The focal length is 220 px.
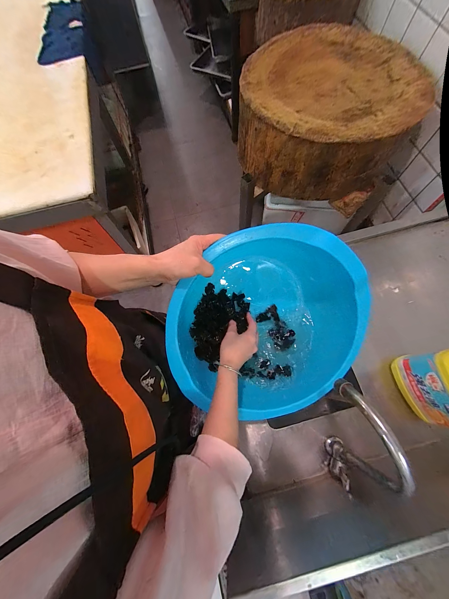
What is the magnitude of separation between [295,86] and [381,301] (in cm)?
96.3

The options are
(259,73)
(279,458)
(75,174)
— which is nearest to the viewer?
(279,458)

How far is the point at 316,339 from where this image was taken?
1.728ft

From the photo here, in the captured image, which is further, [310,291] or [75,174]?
[75,174]

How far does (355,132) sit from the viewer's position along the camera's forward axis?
82.6 cm

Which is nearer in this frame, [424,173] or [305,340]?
[305,340]

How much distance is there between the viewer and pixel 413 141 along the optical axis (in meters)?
1.041

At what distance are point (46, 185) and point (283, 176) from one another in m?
0.963

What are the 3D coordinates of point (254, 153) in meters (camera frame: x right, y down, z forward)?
(0.140, -0.681, 1.022)

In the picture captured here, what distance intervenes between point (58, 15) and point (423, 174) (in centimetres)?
213.1

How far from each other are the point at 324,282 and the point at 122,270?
0.407 metres

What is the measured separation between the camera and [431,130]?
3.220 ft

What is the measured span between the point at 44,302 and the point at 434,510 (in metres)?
0.590

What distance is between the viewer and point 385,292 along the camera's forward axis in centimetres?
67.0

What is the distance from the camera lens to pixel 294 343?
1.795 ft

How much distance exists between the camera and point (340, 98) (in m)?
0.907

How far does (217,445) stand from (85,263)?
1.131 feet

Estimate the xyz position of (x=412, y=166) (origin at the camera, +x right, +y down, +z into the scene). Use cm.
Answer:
(95.1, -67.1, 110.8)

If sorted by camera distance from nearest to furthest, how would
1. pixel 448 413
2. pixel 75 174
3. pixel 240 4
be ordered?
pixel 448 413 < pixel 75 174 < pixel 240 4

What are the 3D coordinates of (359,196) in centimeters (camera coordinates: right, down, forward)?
(66.2, -50.5, 107.2)

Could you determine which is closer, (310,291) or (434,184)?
(310,291)

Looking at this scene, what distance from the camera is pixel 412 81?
911mm

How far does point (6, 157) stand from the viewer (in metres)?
0.891
